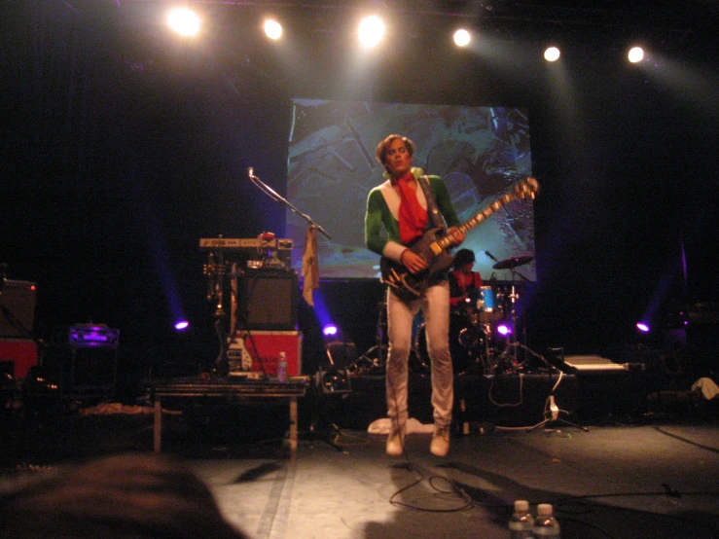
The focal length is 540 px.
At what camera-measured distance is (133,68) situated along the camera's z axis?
8469 millimetres

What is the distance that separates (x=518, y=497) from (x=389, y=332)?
134 centimetres

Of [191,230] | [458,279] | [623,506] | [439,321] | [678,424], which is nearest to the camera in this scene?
[623,506]

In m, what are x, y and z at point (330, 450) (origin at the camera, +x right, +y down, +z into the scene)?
(-0.25, 1.54, 4.58)

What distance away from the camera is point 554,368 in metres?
6.74

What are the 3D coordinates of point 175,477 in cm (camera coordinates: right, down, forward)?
(-27, 31, 80)

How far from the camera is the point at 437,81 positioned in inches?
390

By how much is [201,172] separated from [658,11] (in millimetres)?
7558

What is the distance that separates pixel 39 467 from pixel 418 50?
854 centimetres

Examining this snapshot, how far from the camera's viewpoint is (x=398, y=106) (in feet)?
30.9

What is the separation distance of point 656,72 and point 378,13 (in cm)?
535

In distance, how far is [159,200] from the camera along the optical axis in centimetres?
911

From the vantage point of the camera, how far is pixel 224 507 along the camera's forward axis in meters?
2.76

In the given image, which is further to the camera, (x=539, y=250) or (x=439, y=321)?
(x=539, y=250)

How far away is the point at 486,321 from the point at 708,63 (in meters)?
6.32

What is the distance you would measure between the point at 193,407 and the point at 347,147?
497 cm

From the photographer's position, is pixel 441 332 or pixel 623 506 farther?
pixel 441 332

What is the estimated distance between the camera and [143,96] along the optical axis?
9172mm

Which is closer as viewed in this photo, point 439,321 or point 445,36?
point 439,321

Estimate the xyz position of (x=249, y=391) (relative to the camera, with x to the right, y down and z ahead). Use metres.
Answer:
(-0.91, 1.02, 4.49)

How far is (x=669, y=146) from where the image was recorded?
9961 mm

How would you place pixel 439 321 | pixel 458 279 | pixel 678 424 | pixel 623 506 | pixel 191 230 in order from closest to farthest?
pixel 623 506, pixel 439 321, pixel 678 424, pixel 458 279, pixel 191 230

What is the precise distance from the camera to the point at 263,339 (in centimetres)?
641
